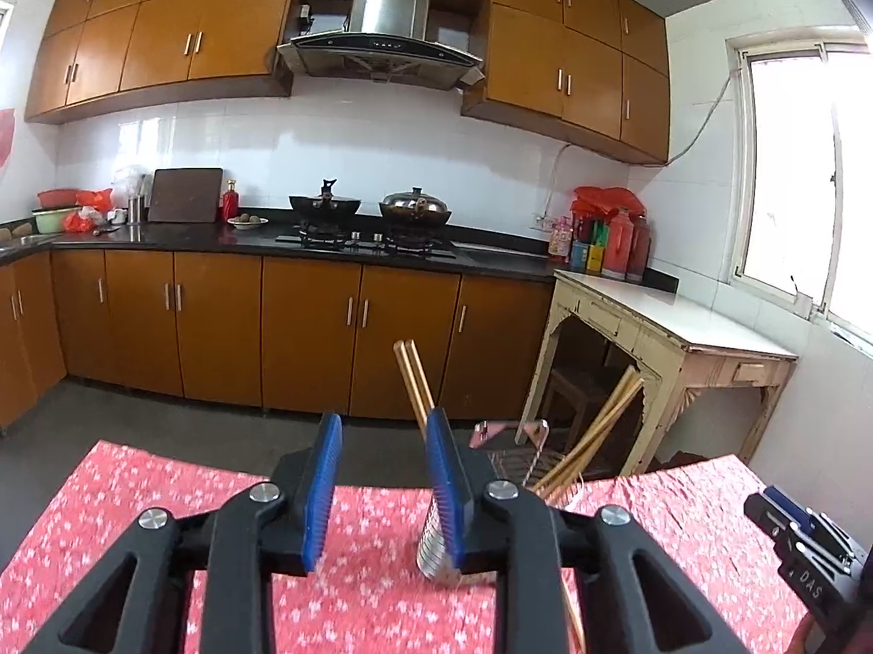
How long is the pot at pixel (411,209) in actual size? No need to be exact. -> 28 centimeters, roughly.
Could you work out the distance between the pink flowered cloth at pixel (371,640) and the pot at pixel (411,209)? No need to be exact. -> I get 144 centimeters.
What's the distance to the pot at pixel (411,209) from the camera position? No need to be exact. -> Roughly 147 centimeters.
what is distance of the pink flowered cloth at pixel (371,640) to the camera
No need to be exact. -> Looks like 25 centimeters.
